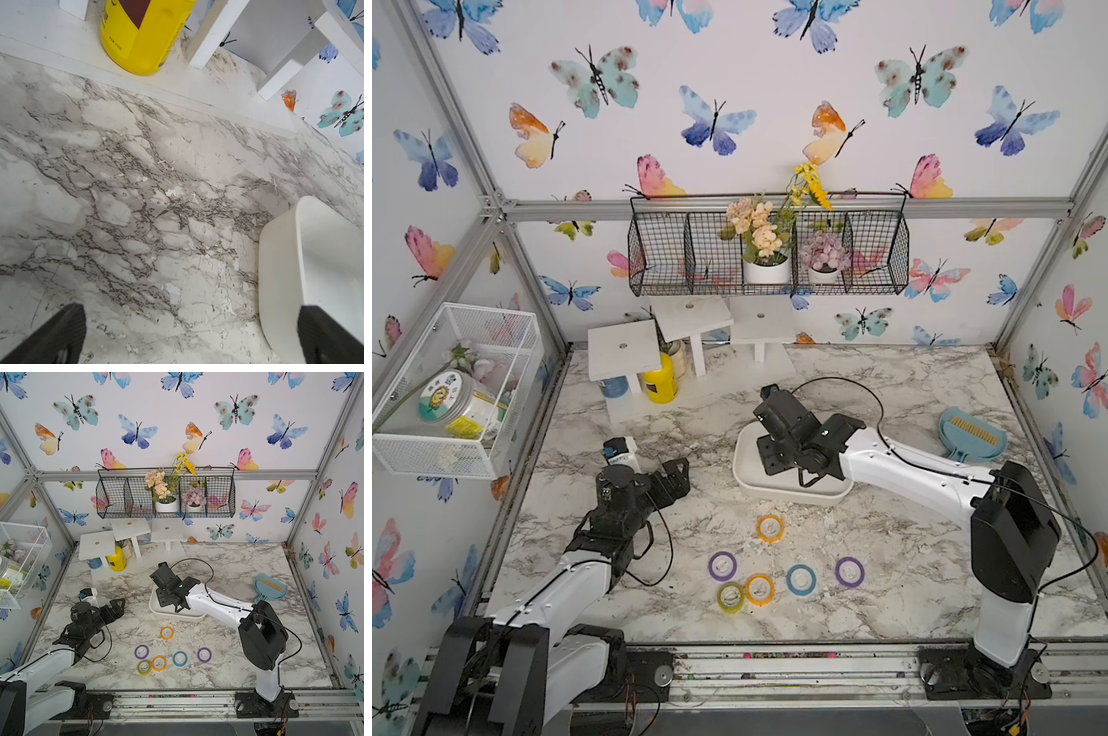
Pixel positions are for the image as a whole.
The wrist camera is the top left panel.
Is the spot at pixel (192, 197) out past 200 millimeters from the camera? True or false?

True

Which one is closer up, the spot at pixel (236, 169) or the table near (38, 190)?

The table near (38, 190)

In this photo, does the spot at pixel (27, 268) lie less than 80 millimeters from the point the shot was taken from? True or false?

False

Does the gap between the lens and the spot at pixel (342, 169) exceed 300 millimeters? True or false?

True

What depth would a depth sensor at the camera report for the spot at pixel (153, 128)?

Approximately 260 millimeters

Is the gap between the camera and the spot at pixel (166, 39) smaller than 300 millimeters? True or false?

True

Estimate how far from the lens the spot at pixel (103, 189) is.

Approximately 201 millimeters

